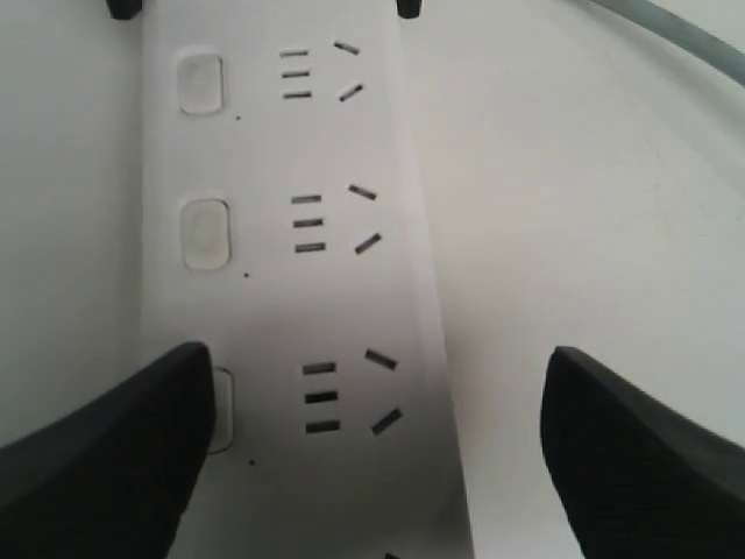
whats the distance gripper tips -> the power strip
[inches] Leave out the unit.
1.9
